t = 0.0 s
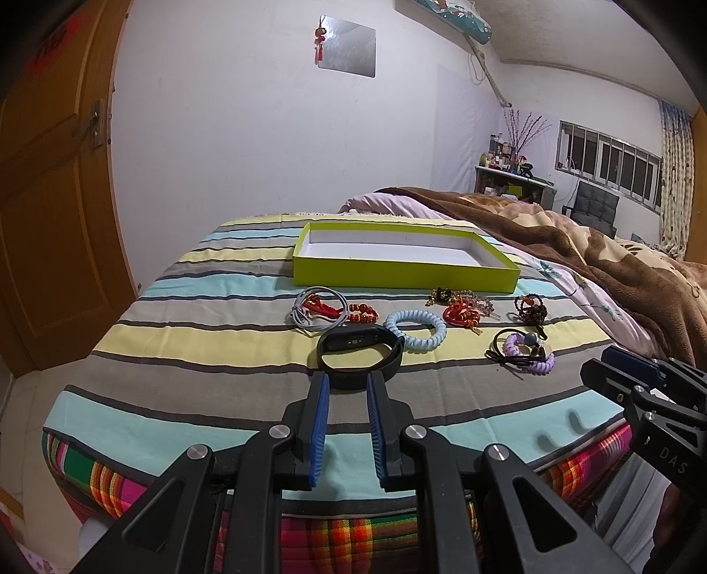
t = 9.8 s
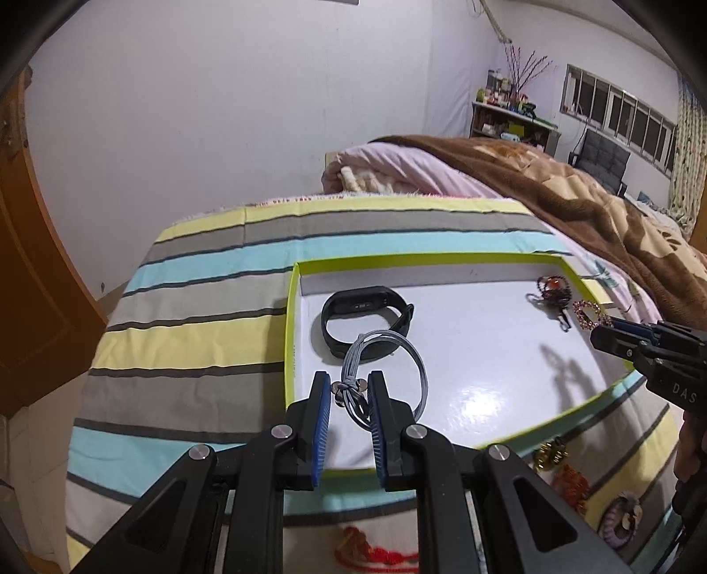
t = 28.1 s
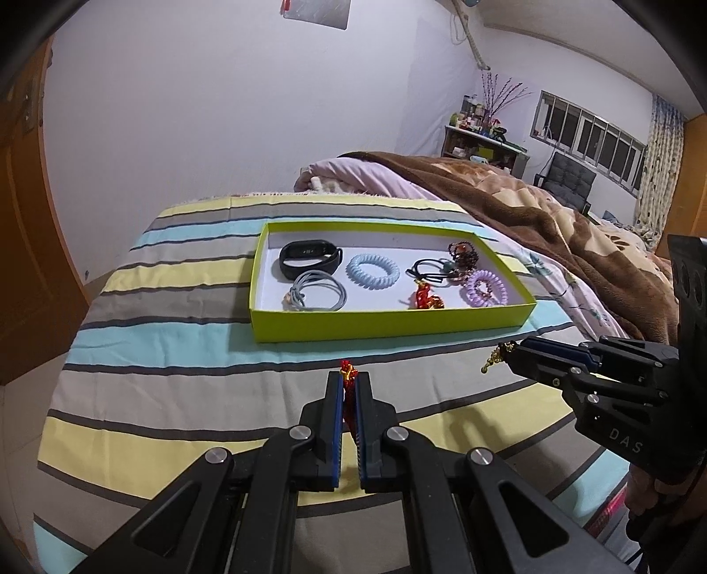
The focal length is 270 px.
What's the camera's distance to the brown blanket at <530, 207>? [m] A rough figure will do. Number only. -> 0.63
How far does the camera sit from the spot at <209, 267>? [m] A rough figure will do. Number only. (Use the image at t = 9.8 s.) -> 0.25
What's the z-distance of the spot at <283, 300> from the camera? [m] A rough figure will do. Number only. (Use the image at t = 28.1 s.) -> 0.24
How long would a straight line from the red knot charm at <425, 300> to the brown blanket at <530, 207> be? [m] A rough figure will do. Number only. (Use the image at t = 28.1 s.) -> 0.67
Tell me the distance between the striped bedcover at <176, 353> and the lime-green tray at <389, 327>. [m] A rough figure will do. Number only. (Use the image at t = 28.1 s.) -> 0.17
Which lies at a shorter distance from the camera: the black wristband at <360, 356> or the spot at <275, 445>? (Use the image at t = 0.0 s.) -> spot at <275, 445>
